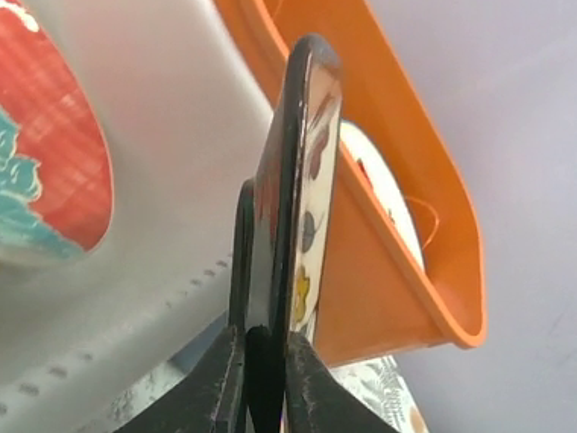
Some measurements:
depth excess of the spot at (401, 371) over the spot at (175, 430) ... 73.3 centimetres.
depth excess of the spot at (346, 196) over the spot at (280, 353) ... 29.2 centimetres.
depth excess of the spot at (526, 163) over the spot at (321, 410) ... 61.2 centimetres.
